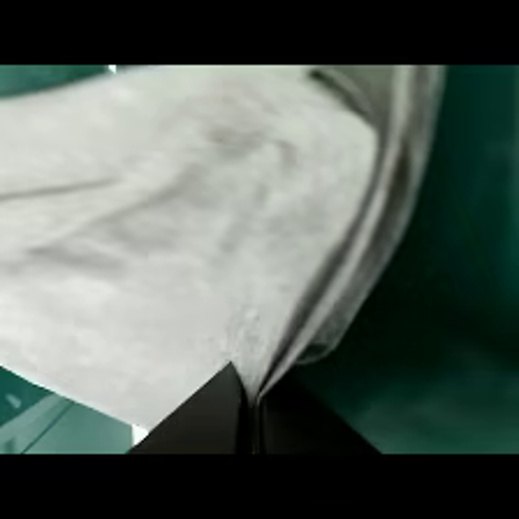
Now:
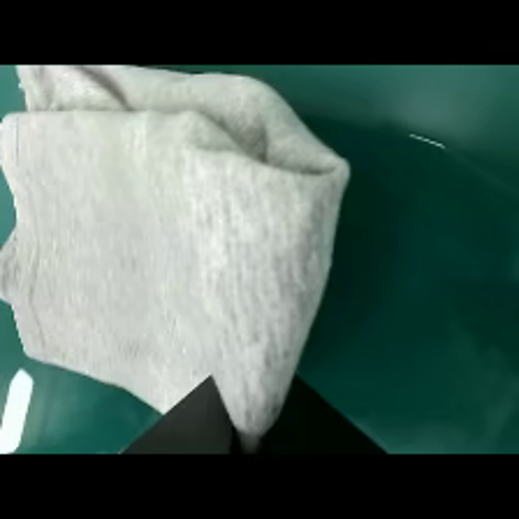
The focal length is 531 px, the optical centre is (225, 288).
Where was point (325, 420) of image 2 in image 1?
on the gripper
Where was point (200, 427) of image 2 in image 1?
on the gripper
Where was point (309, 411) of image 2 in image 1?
on the gripper
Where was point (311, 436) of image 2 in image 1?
on the gripper
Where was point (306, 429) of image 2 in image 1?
on the gripper
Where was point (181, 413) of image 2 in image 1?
on the gripper
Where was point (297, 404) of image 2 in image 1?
on the gripper
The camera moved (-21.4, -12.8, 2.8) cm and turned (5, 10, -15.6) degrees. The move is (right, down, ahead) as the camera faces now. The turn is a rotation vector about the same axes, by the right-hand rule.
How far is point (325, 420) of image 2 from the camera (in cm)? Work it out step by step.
In image 1: it moves with the camera, so can't triangulate
Depth by eye ≈ 11.7 cm
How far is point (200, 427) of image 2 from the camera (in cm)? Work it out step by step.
In image 1: it moves with the camera, so can't triangulate
Depth by eye ≈ 11.5 cm
